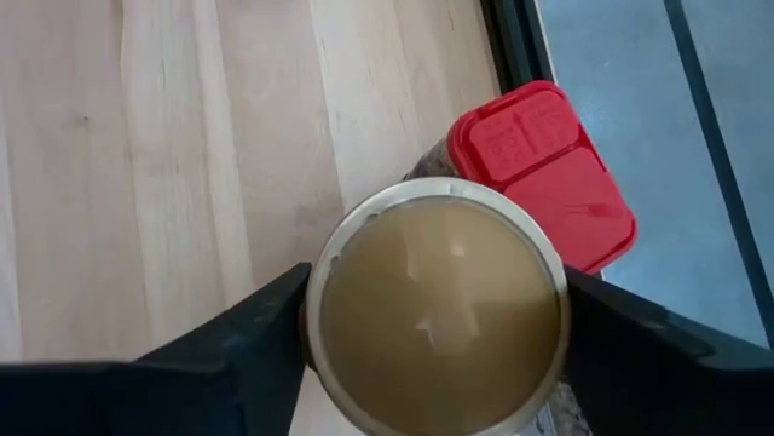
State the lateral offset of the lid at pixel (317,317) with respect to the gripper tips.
25 mm to the left
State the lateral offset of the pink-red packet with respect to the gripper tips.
40 mm to the right
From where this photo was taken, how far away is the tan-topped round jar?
80 mm
